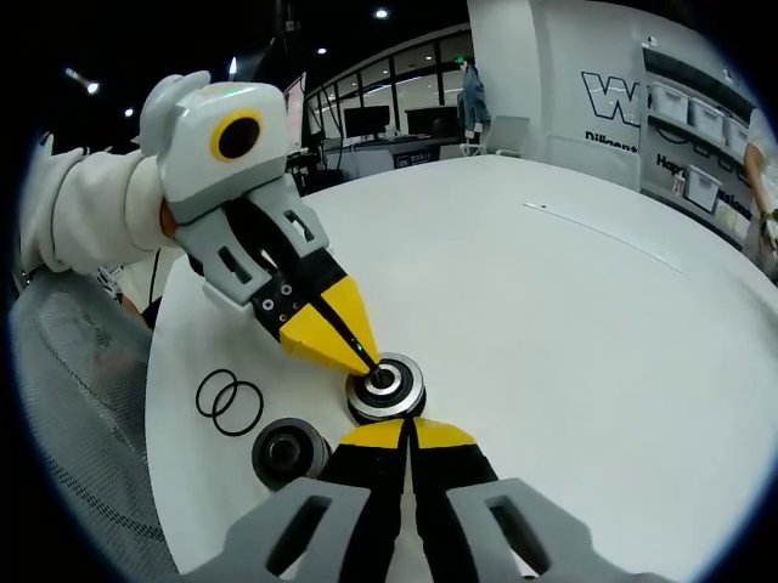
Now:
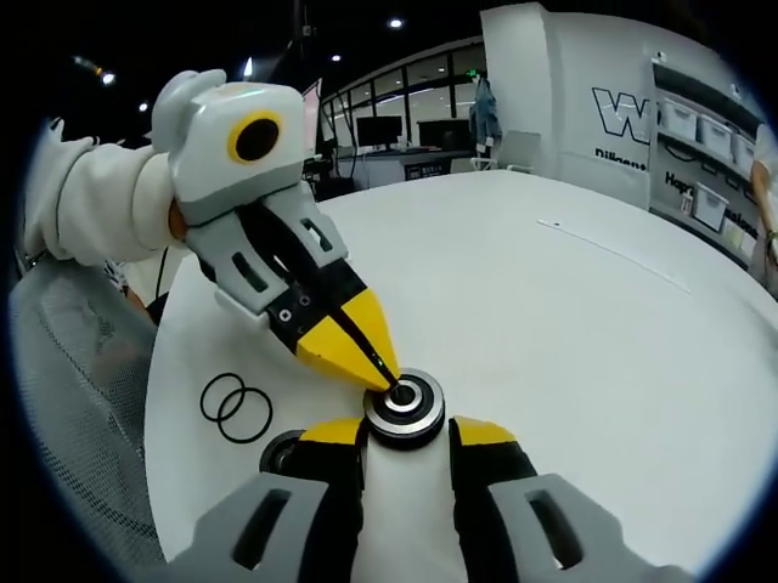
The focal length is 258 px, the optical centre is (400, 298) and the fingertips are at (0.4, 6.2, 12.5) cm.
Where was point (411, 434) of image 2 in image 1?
[391, 417]
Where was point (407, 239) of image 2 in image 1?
[394, 227]
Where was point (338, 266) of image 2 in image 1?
[319, 256]
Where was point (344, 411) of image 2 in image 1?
[331, 398]
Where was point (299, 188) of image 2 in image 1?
[283, 181]
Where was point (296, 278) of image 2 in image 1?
[278, 269]
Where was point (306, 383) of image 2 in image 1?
[295, 373]
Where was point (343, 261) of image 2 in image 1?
[324, 251]
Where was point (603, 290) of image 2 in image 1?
[592, 272]
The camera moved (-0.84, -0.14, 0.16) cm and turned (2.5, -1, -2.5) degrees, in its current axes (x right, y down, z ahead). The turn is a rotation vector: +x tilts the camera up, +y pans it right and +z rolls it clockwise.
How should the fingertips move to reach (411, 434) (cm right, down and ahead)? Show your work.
Match in image 1: (391, 417)
Lens distortion: too large to triangulate
Depth ≈ 11.1 cm
Right of the camera ≈ 0.6 cm
Down from the camera ≈ 6.5 cm
From the fingertips = (right, down, depth) - fingertips = (0.6, 6.5, 11.1) - (0.4, 6.2, 12.5) = (0.2, 0.3, -1.4) cm
Between the fingers? yes
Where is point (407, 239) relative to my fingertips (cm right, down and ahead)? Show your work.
Match in image 1: (394, 227)
Lens distortion: small
Without the rotation = (394, 227) rotated by (-2.5, 1, 2.5) degrees = (401, 239)
Shift in x = 401 - 407 = -6 px, too small to triangulate
Depth ≈ 33.8 cm
Right of the camera ≈ 1.0 cm
Down from the camera ≈ -7.9 cm
From the fingertips = (right, down, depth) - fingertips = (1.0, -7.9, 33.8) - (0.4, 6.2, 12.5) = (0.6, -14.1, 21.3) cm
Between the fingers? no
